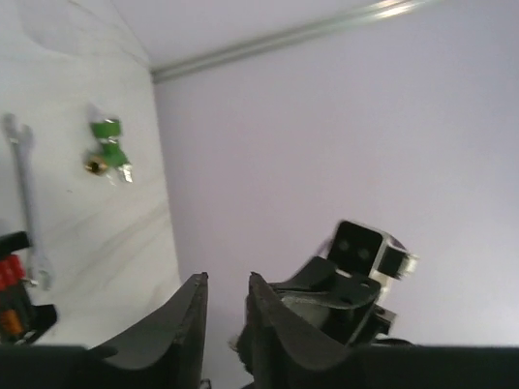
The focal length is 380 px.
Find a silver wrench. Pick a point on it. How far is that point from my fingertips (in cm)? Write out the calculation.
Where the fingertips would meet: pixel (211, 278), depth ≈ 15.0 cm
Silver wrench: pixel (19, 136), depth ≈ 37.2 cm
Forward = object depth − fingertip depth = 37.2 − 15.0 = 22.2 cm
Right of the fingertips ≈ -19.9 cm
Down from the fingertips ≈ -11.3 cm
Total distance = √(forward² + right² + down²) = √(22.2² + (-19.9)² + (-11.3)²) = 31.9 cm
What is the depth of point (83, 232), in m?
0.46
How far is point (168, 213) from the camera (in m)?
0.78
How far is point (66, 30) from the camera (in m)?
0.51
